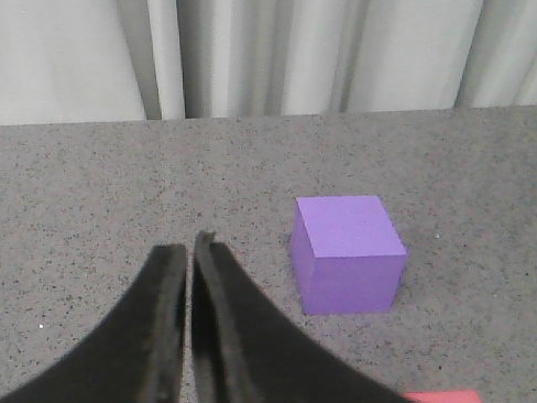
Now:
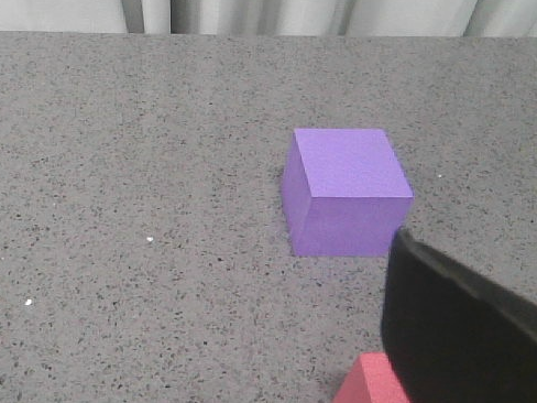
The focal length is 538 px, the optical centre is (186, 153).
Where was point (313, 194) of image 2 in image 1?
[316, 255]
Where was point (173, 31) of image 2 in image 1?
[187, 114]
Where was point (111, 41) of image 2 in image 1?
[132, 128]
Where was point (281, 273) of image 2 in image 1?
hidden
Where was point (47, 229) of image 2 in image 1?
[80, 298]
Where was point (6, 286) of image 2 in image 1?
[44, 351]
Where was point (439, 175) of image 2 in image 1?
[437, 235]
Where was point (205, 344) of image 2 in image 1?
hidden
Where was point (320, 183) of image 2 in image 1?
[322, 245]
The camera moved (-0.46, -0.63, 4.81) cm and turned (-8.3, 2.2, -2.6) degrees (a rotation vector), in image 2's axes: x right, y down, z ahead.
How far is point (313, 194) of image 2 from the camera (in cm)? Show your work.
In image 1: (316, 255)
Lens distortion: small
Corrected for the turn = (316, 255) rotated by (8.3, -2.2, 2.6) degrees = (289, 181)
Disparity in x = 289 − 313 = -24 px
Pixels from centre = 289 − 186 = 103 px
Depth = (focal length × move right − pixels from centre × move ahead) ÷ disparity = (538 × (-0.46) − 103 × 4.81) ÷ (-24) = (-247.48 − 495.43) ÷ (-24) = -742.91 ÷ (-24) = 31.0 cm
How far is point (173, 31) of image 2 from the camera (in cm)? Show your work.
In image 1: (187, 114)
Lens distortion: small
Corrected for the turn = (187, 114) rotated by (8.3, -2.2, 2.6) degrees = (170, 34)
Disparity in x = 170 − 173 = -3 px, too small to triangulate
Estimated depth ≈ 58.2 cm
